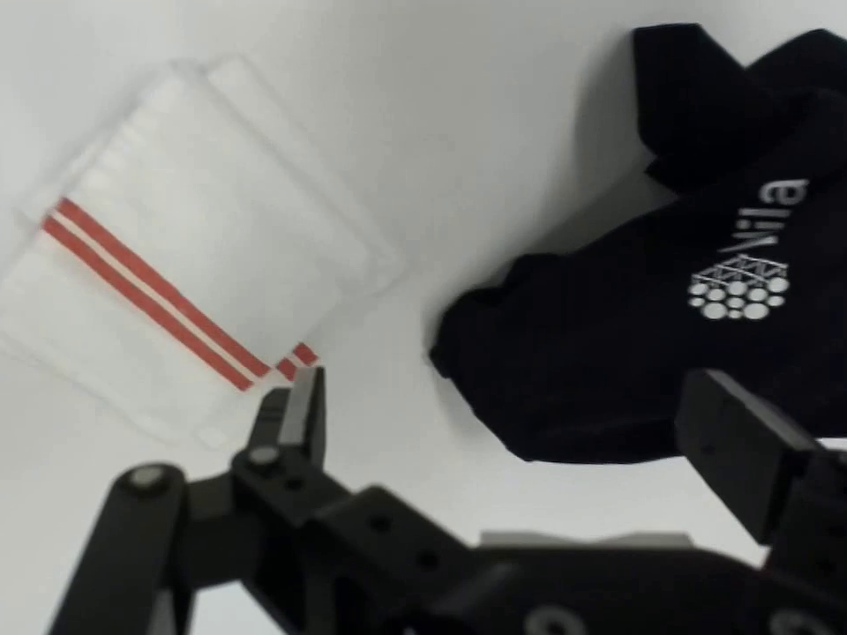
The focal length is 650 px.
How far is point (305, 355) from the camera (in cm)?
37.6
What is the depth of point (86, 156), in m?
0.312
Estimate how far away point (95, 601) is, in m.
0.084
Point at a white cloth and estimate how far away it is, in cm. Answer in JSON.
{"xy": [206, 245], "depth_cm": 33.5}
